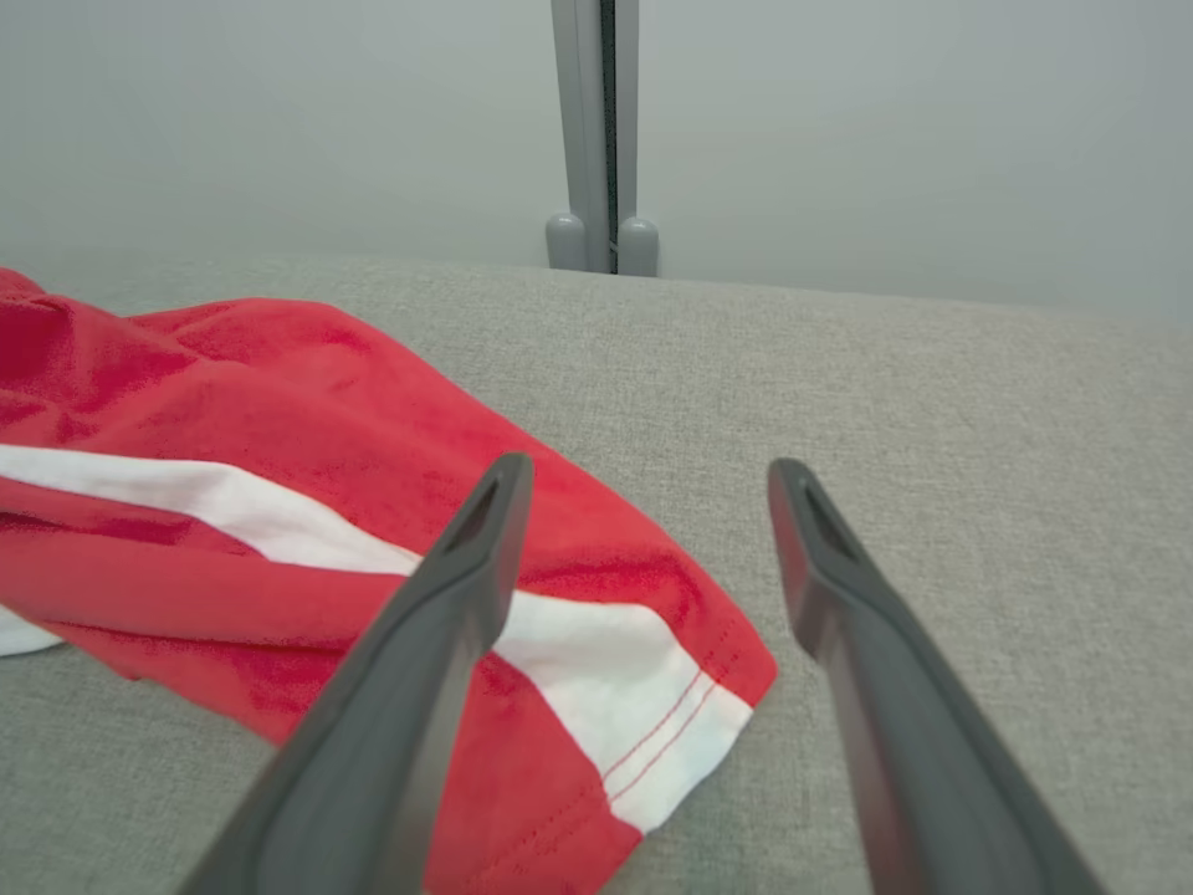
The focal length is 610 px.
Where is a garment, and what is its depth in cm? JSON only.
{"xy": [180, 476], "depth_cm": 15.4}
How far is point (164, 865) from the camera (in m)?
0.132
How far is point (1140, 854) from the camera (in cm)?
14.1
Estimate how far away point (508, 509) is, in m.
0.090
